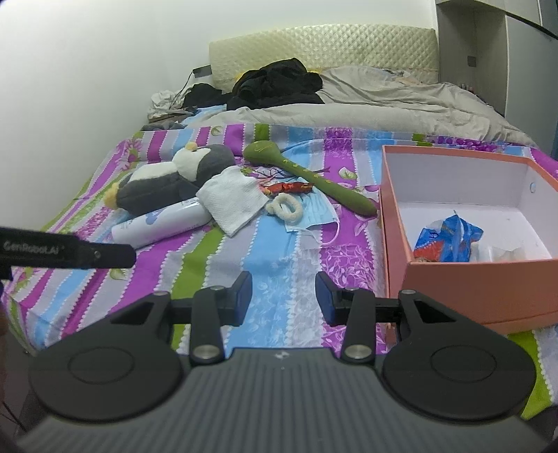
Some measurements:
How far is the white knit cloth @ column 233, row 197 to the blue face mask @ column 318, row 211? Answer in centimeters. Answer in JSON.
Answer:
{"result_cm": 16.0}
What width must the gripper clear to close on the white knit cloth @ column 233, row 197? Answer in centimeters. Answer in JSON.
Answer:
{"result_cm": 10.9}
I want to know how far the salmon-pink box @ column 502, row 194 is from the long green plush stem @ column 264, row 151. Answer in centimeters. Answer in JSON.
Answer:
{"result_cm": 59.3}
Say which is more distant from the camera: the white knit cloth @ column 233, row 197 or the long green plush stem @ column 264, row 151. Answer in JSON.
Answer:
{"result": "long green plush stem"}
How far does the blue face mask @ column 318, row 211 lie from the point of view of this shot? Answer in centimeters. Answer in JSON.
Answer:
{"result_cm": 48.0}
